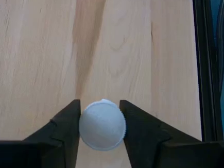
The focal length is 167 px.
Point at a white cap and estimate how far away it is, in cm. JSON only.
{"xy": [102, 125], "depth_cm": 8.7}
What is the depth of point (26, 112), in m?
0.15
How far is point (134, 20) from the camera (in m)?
0.19
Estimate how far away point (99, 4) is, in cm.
18.5
